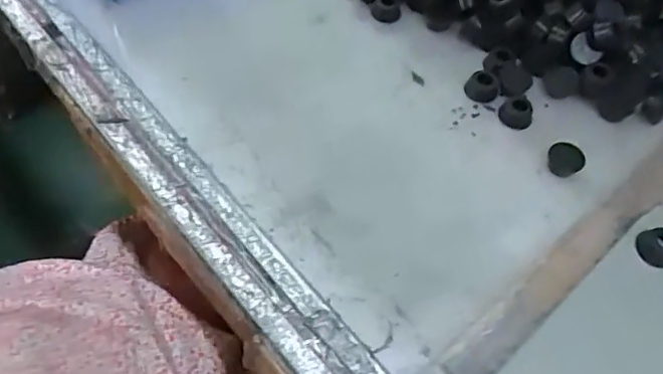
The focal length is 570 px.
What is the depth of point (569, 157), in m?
0.40
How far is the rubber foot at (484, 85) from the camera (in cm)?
43.3
